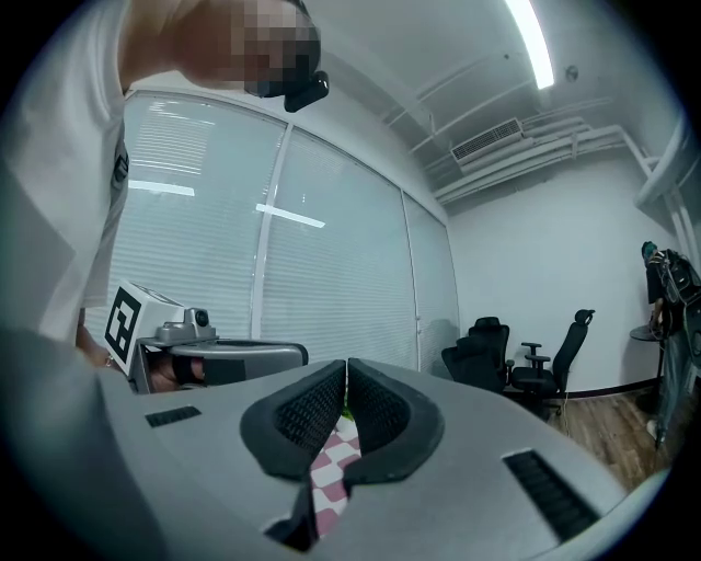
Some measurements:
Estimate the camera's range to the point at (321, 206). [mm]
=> 848 mm
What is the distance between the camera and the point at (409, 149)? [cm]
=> 190.8 cm
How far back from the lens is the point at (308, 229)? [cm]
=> 77.6 cm
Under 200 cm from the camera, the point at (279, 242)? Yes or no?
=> yes
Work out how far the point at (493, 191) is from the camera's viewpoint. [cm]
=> 174.5 cm
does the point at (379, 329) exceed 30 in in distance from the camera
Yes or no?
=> yes
